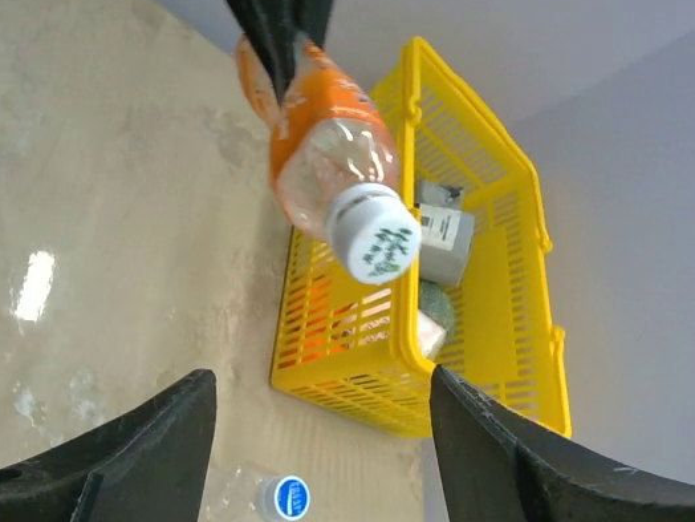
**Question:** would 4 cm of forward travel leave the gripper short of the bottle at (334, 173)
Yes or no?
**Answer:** Yes

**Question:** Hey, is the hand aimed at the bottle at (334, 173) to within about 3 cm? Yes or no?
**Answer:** Yes

